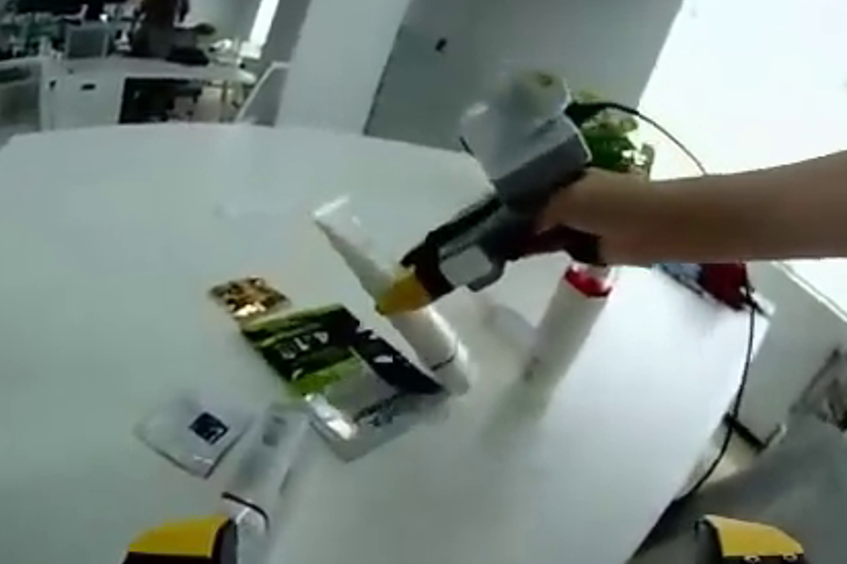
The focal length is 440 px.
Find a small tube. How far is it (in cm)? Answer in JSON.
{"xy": [432, 340], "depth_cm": 34.1}
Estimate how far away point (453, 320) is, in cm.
48.6
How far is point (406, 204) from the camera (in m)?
0.780
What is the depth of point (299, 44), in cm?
218.1
